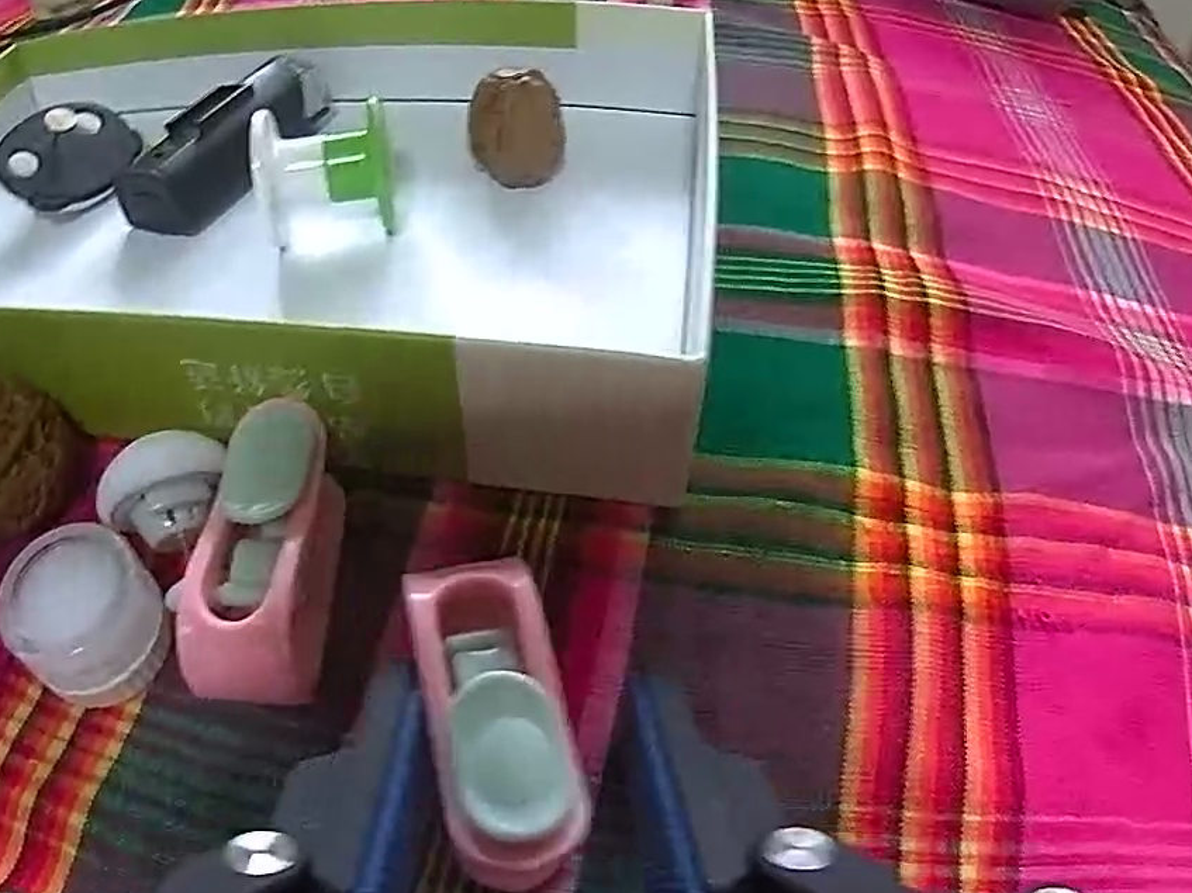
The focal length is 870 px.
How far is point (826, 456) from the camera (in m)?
0.156
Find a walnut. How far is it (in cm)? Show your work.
Location: (511, 107)
Edges: (467, 128), (563, 128)
Size in pixels = 563 - 467 = 96 px
True size ≈ 2.3 cm
Distance = focal length × true size / size in pixels = 870 × 2.3 / 96 = 20.8 cm
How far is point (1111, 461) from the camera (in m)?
0.151
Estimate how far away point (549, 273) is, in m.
0.191
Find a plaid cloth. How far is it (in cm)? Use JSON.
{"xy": [1074, 550], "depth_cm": 13.9}
